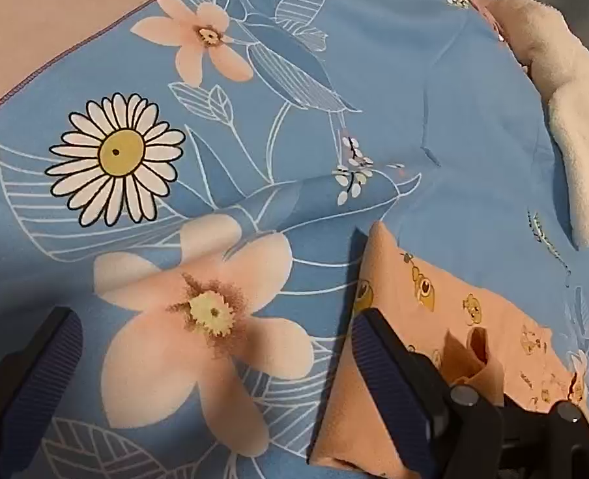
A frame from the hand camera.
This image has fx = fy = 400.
Tell me the distance between the camera and the point at (486, 193). I'd say 36.0 cm.
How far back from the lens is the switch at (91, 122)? This image doesn't seem to have a switch in it.
If I'm looking through this camera, how far away is the blue floral cloth at (285, 95)? The blue floral cloth at (285, 95) sits about 24.9 cm away.
Is it the point at (11, 186) or the point at (255, 268) that's closer to the camera? The point at (11, 186) is the nearer one.
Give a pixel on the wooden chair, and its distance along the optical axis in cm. I can't tell, because I don't see any wooden chair.
